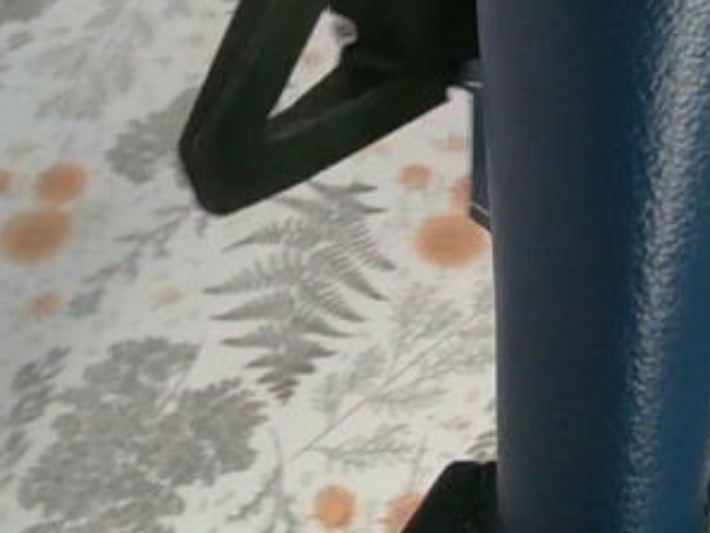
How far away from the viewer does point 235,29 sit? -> That's 0.174 metres.
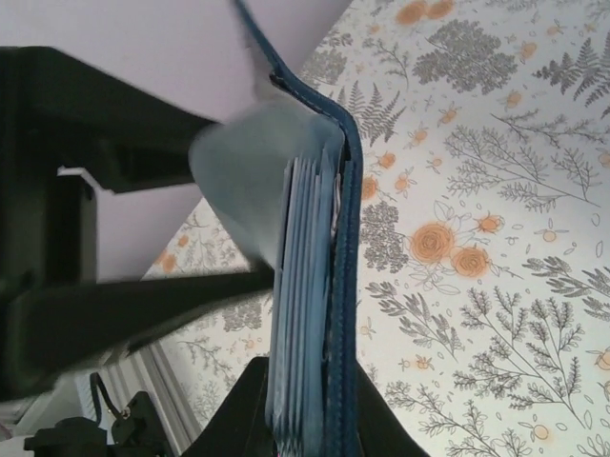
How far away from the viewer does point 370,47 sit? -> That's 0.551 metres.
